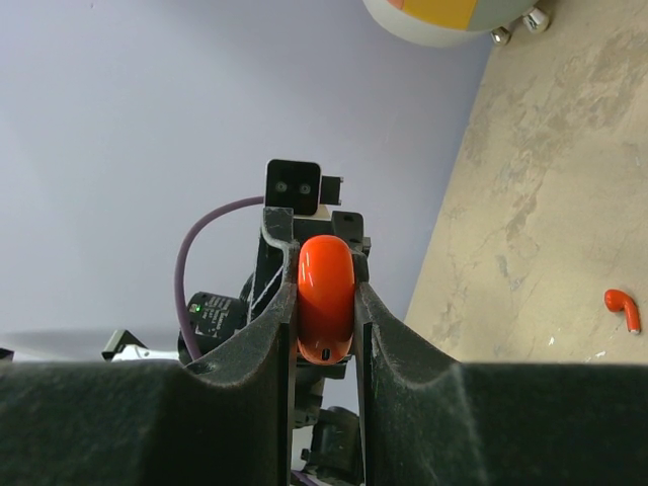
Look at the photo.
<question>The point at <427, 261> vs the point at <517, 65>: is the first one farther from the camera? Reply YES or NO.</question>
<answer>YES</answer>
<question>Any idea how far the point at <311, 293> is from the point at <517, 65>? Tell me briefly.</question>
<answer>Around 0.543 m.</answer>
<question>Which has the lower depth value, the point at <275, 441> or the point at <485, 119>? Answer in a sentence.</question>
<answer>The point at <275, 441> is in front.</answer>
